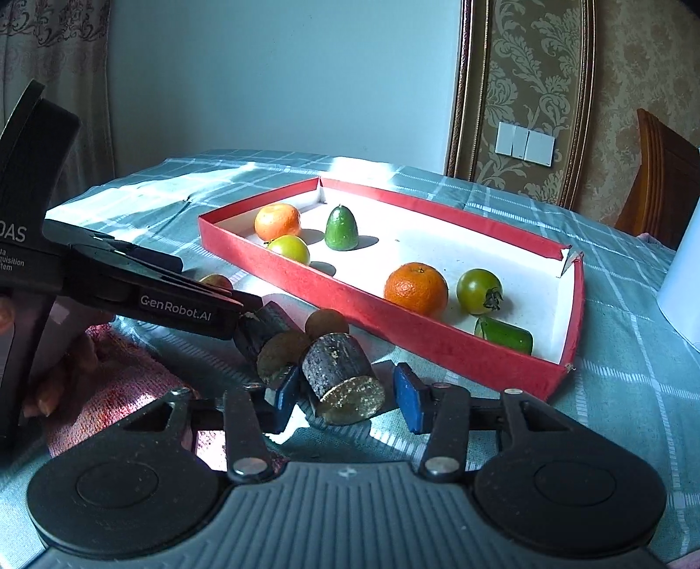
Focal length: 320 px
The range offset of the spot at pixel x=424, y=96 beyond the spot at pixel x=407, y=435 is sixty centimetres.
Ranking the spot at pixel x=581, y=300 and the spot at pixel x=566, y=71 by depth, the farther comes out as the spot at pixel x=566, y=71.
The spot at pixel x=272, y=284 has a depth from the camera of twenty-five centimetres.
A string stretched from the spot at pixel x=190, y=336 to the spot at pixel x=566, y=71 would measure one hundred three centimetres.
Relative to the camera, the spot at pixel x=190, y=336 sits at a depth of nineteen centimetres.
